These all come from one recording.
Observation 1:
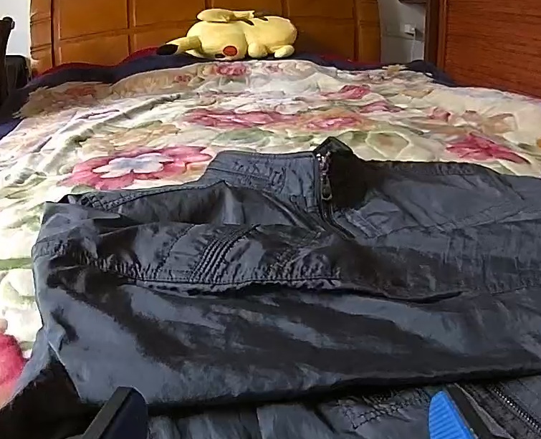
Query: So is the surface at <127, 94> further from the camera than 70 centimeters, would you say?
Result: yes
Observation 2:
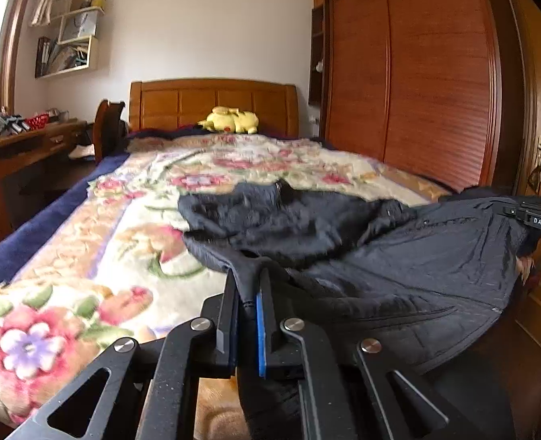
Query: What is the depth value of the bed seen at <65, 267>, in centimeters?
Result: about 31.3 centimeters
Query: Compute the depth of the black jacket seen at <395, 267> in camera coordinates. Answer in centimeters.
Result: about 29.9 centimeters
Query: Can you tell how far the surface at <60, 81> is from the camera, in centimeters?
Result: about 131.5 centimeters
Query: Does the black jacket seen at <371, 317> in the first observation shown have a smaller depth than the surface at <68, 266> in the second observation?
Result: yes
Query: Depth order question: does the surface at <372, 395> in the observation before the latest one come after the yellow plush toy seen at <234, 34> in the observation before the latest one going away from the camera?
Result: no
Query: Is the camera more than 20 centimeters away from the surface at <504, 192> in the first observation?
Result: yes
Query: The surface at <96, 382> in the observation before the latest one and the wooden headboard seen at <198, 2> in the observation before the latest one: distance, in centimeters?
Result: about 172.2 centimeters
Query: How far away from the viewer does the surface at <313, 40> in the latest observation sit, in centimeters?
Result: about 187.8 centimeters
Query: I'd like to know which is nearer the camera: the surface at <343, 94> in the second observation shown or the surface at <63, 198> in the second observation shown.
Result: the surface at <63, 198> in the second observation shown
